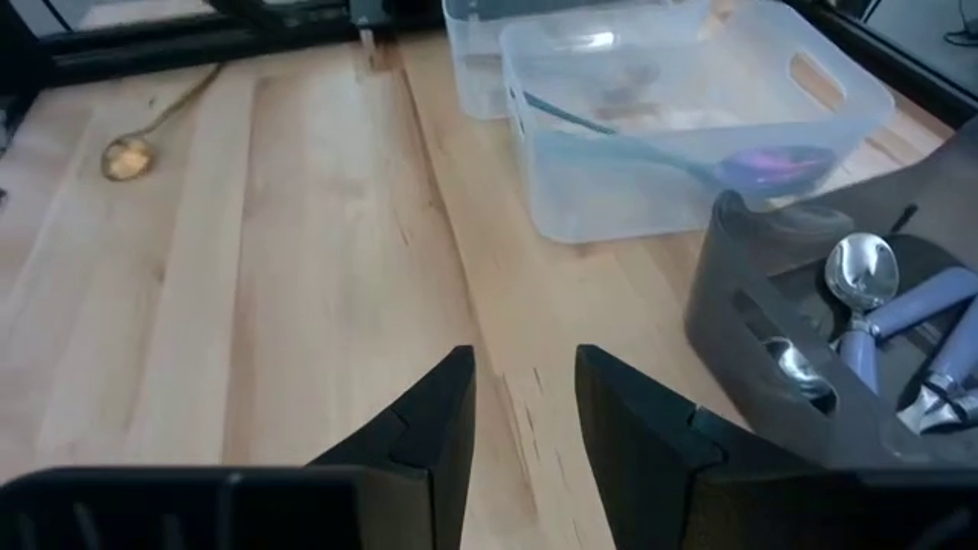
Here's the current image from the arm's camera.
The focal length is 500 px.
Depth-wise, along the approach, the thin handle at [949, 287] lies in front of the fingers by 15.6 centimeters.
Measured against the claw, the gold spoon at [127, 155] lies left.
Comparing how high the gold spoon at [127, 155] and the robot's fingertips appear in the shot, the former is higher.
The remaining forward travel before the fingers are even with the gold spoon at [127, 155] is 29.3 centimeters.
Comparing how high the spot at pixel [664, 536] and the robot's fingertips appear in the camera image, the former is lower.
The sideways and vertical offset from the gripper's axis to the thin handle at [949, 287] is 24.4 centimeters right and 4.5 centimeters down.
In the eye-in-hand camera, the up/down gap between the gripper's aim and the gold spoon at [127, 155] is 1.1 centimeters up.
